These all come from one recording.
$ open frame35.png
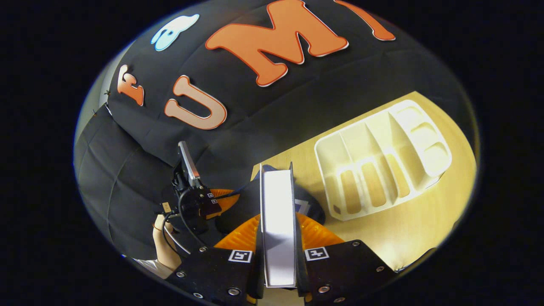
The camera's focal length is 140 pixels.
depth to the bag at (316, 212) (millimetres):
401
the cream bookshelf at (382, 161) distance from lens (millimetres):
350
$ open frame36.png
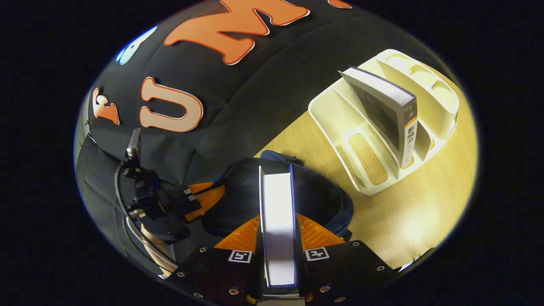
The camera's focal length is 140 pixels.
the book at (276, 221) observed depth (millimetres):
120
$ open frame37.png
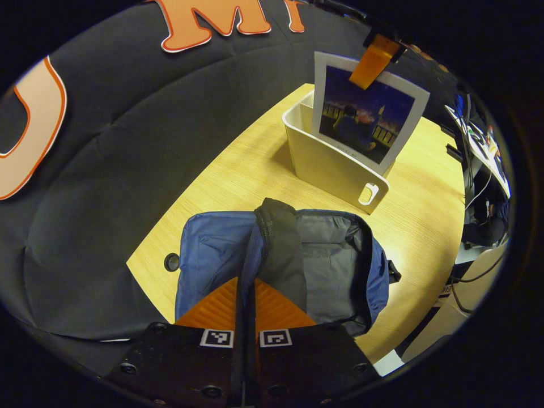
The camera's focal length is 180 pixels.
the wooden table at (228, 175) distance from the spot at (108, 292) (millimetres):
553
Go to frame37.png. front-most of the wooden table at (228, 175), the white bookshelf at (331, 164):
white bookshelf
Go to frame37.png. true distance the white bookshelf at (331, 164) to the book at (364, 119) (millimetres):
133
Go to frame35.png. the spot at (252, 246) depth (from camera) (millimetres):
85
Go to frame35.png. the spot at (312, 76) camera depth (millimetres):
364
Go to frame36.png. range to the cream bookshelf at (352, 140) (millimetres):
355
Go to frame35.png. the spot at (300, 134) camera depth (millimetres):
620
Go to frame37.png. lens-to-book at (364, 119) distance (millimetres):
234
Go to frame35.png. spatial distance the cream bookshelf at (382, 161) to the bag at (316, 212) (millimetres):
299
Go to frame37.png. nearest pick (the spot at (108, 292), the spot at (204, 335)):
spot at (204, 335)
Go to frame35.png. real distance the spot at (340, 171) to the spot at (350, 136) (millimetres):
166
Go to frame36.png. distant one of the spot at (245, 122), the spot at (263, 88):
spot at (245, 122)
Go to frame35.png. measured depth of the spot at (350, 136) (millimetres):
334
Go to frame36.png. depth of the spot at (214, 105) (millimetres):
434
